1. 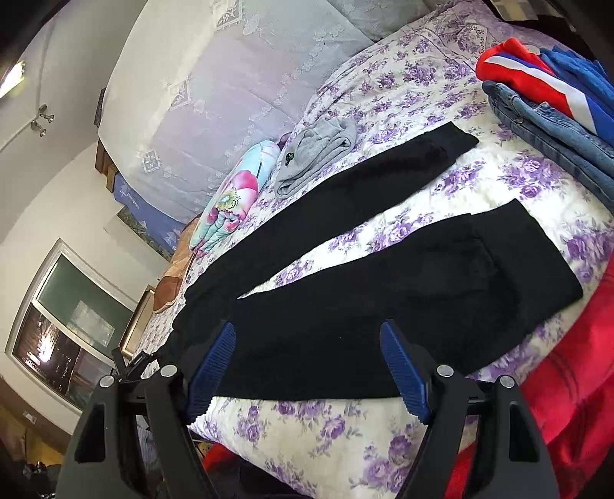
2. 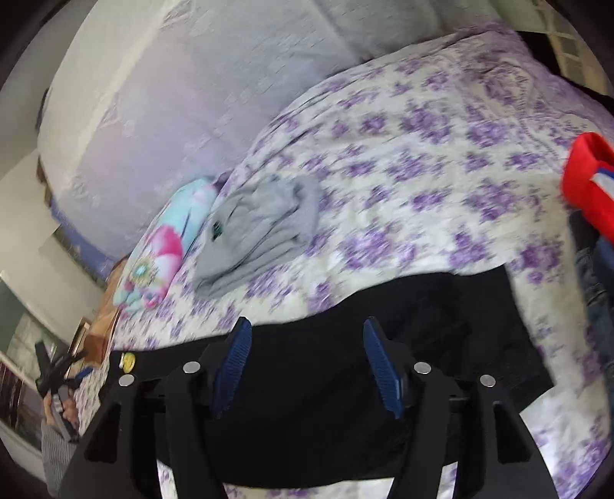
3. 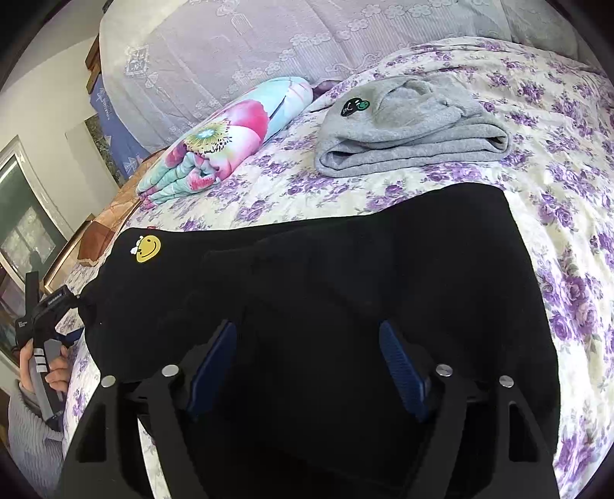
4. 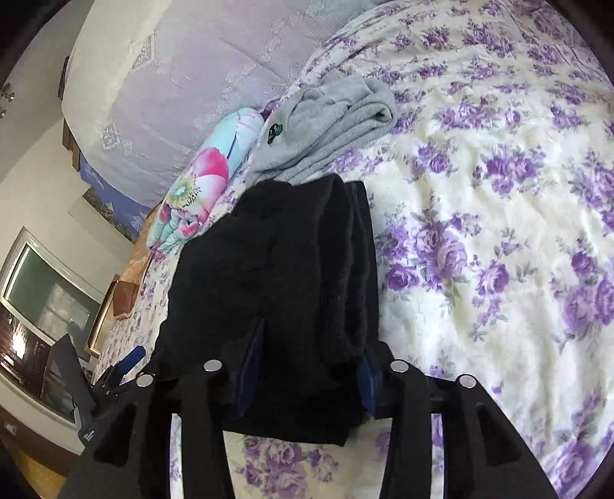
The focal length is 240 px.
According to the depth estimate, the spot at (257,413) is 11 cm from the camera.
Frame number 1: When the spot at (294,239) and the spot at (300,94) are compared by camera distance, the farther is the spot at (300,94).
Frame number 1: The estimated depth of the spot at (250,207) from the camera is 76 cm.
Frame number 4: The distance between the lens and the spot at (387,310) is 13 cm.
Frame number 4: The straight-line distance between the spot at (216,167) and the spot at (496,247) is 56 cm.
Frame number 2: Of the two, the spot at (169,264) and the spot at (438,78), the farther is the spot at (169,264).
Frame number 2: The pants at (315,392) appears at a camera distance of 18 cm.
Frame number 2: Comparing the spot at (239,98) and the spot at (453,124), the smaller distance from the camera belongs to the spot at (453,124).
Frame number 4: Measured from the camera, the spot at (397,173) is 19 cm away.
